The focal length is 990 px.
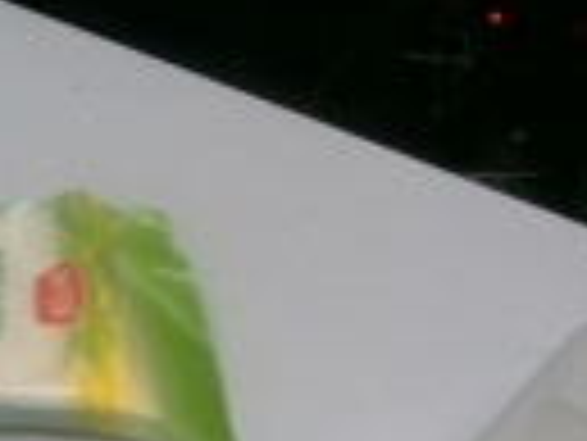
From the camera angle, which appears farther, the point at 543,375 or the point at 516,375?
the point at 516,375

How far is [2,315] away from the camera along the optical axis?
34.7cm

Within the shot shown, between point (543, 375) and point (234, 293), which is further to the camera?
point (234, 293)

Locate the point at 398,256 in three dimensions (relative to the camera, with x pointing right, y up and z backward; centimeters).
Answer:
(4.9, -1.8, -48.2)

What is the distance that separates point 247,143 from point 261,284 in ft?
0.519

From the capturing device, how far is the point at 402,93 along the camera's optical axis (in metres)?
2.002

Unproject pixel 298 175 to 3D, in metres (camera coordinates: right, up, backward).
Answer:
(0.001, 0.024, -0.553)

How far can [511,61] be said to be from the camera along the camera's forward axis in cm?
233.3

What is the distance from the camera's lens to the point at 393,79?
1.939 m

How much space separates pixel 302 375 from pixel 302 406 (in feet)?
0.067

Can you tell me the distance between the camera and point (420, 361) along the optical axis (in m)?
0.404

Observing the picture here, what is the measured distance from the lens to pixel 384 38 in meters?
1.881

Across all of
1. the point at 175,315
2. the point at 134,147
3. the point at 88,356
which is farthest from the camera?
the point at 134,147

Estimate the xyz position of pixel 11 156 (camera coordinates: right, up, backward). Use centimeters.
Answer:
(-15.1, 3.4, -52.3)

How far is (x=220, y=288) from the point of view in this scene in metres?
0.433

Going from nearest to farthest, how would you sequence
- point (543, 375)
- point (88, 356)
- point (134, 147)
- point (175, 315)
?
point (543, 375), point (88, 356), point (175, 315), point (134, 147)

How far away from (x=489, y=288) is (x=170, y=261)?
0.500ft

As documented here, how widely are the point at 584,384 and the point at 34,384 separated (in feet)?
0.602

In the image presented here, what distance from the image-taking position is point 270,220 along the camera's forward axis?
0.500 metres

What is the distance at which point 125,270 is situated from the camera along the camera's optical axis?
38.9 cm

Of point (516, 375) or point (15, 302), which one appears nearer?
point (15, 302)

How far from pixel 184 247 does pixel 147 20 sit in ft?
4.438

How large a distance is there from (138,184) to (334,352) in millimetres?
166
